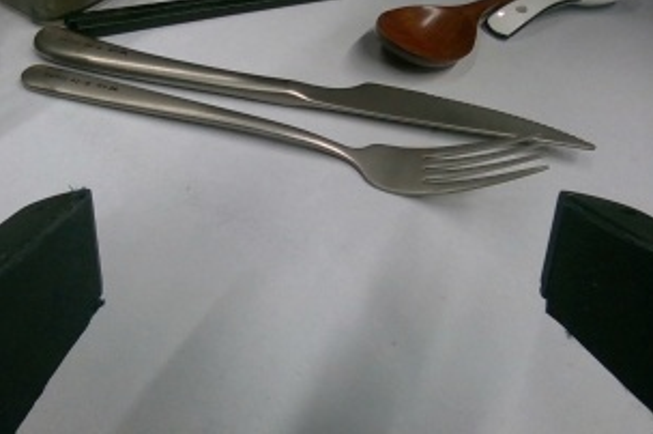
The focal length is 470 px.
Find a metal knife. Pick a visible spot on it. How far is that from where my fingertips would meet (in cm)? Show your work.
Where the fingertips would meet: pixel (319, 207), depth ≈ 11.4 cm
Metal knife: pixel (372, 99), depth ≈ 19.4 cm
Ahead = object depth - fingertip depth = 19.4 - 11.4 = 8.0 cm
Right of the fingertips ≈ 2.9 cm
Down from the fingertips ≈ -3.9 cm
Total distance = √(ahead² + right² + down²) = √(8.0² + 2.9² + (-3.9)²) = 9.4 cm
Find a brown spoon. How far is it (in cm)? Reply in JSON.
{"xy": [426, 33], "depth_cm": 21.9}
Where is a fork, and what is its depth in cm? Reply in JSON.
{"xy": [411, 170], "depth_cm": 17.5}
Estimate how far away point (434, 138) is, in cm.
19.1
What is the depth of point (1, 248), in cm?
6.3
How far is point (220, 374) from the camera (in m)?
0.123
